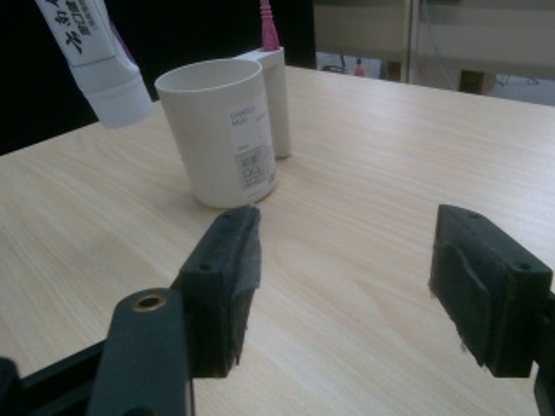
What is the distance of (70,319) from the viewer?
0.228 m

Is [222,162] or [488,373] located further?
[222,162]

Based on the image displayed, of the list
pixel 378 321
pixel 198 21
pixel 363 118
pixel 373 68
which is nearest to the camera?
pixel 378 321

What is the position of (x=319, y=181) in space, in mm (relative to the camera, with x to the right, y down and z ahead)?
(36, -23, 317)

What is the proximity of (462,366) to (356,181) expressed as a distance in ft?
0.570

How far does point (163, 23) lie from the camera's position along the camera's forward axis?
0.864 metres

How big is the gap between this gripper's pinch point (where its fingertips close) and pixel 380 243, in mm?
141

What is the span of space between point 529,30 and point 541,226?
139.3 cm

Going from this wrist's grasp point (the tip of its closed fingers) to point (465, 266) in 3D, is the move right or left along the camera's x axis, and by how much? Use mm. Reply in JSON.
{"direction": "right", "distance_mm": 22}

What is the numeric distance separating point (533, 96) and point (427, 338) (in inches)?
89.98

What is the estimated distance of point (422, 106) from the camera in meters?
0.422

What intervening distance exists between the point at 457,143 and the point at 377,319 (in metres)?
0.223

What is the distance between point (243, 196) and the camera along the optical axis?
290 mm

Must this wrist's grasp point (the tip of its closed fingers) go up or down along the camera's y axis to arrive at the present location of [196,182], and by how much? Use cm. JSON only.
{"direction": "up", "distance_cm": 2.6}

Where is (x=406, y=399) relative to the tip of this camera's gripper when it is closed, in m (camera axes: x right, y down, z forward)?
(0.037, 0.077, 0.048)

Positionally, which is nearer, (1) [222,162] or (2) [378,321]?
(2) [378,321]

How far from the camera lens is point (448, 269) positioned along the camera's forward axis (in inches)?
3.45

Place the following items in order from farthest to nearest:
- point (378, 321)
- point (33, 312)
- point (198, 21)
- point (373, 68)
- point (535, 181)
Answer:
point (373, 68)
point (198, 21)
point (535, 181)
point (33, 312)
point (378, 321)

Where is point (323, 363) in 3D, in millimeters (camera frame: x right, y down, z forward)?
(22, 75, 179)

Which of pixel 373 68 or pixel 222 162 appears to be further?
pixel 373 68

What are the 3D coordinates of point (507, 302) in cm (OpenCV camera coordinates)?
(4.3, 1.8, 6.6)

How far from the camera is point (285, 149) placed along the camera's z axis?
34.9 centimetres

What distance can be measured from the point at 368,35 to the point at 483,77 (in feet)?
2.414

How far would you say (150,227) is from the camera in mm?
293

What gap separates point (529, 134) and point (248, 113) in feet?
0.893

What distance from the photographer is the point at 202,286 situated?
71 millimetres

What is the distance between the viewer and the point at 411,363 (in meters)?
0.172
